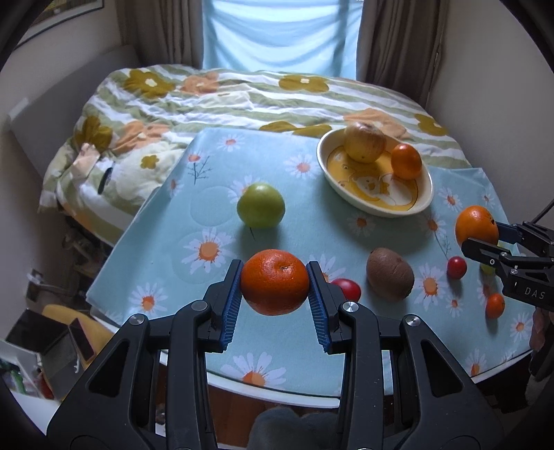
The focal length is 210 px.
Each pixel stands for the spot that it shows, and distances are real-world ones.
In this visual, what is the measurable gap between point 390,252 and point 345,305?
0.166 m

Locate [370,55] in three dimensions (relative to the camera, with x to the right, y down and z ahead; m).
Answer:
(0.644, -1.055, 1.054)

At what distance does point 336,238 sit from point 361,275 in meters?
0.056

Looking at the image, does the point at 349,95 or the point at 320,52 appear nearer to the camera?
the point at 349,95

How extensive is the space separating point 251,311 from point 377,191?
24.3cm

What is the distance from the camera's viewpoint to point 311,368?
0.542 ft

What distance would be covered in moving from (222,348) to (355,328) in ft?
0.164

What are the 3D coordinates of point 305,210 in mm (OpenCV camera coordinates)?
(40, -1, 283)

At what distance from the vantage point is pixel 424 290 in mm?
209

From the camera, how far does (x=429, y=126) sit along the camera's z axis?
2.631 ft

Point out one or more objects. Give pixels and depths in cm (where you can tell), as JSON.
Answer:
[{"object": "small mandarin", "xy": [495, 305]}, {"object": "small deep-orange tangerine", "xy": [275, 287], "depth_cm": 9.5}, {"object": "brown kiwi", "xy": [390, 273], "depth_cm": 19.2}, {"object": "daisy-print tablecloth", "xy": [305, 346], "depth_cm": 18.1}, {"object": "flowered quilt", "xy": [207, 100], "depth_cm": 88.9}, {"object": "green apple", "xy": [260, 204], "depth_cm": 23.3}]

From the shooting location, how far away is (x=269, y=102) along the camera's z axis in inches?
33.69

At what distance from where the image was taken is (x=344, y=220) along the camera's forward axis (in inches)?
10.78

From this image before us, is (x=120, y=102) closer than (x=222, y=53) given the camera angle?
Yes

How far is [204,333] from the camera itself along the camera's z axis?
2.63 inches

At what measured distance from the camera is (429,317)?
186mm

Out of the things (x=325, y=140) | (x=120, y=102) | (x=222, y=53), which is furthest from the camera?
(x=222, y=53)

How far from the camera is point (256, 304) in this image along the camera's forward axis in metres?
0.099
